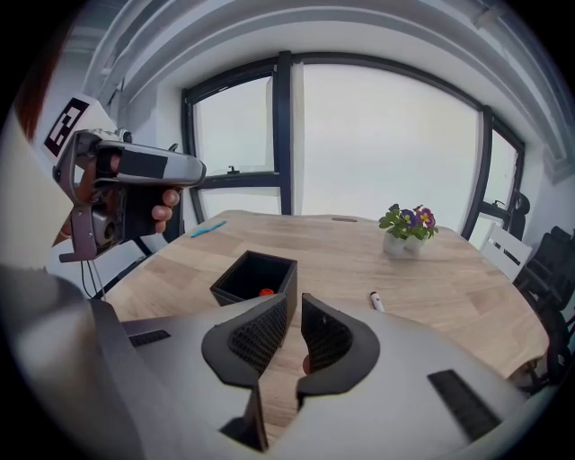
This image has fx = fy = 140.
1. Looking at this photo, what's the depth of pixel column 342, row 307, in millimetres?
About 83 millimetres
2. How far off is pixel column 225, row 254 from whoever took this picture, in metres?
About 0.389 metres
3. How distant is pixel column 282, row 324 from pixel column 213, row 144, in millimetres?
About 1318 millimetres
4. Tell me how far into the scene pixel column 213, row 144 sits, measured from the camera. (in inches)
About 36.2 inches
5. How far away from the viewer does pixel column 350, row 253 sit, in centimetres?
About 38.9 centimetres
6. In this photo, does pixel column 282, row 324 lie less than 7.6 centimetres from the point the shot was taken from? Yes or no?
No
